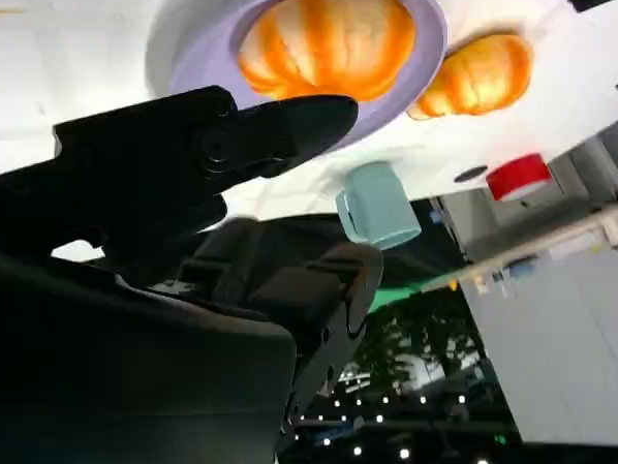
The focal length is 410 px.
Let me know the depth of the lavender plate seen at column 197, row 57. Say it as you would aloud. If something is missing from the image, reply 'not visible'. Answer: Two hundred twenty-nine millimetres
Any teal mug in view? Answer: Yes
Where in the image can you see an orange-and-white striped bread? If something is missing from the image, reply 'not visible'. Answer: column 330, row 40
